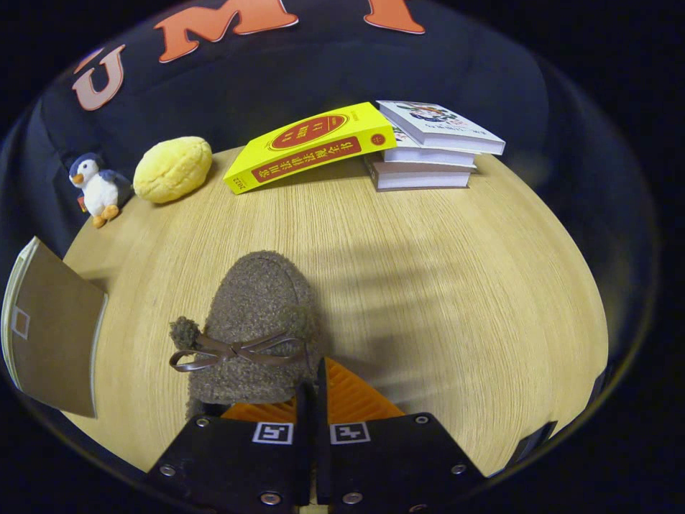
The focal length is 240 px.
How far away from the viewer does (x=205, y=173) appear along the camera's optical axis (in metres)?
0.37

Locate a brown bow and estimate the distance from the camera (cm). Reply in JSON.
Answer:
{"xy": [236, 351], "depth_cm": 10.5}

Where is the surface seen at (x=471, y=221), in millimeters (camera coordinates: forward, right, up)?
(279, 174, 56)

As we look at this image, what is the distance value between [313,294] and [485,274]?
18.8 cm

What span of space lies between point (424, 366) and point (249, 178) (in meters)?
0.35

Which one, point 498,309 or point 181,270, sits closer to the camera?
point 498,309

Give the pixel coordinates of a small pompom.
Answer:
[185, 333]

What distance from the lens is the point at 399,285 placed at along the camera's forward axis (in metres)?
0.23

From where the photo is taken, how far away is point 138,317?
8.25 inches

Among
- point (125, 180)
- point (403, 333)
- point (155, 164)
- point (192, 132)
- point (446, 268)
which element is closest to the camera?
point (403, 333)

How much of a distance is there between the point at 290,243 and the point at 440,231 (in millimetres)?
180

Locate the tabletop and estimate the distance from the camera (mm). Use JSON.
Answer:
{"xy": [457, 285], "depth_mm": 221}

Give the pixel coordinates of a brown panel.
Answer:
(52,336)

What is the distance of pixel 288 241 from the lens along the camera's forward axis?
272 mm

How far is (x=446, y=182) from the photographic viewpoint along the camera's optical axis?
322mm

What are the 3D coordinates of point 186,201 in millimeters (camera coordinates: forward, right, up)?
(351, -279, 120)

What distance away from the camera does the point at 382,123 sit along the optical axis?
0.856 ft

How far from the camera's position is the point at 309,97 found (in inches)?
17.20

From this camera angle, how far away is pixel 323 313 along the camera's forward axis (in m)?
0.21

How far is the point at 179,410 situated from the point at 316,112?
68.0 centimetres

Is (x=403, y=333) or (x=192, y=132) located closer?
(x=403, y=333)
